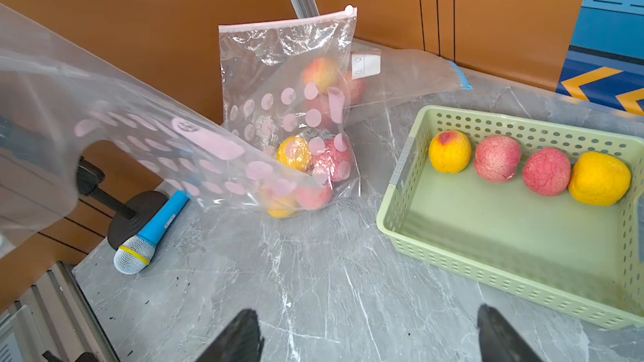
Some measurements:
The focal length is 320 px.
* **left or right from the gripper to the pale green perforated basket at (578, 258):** right
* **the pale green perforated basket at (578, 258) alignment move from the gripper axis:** 265 mm right, 214 mm down
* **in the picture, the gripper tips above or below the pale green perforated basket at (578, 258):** below
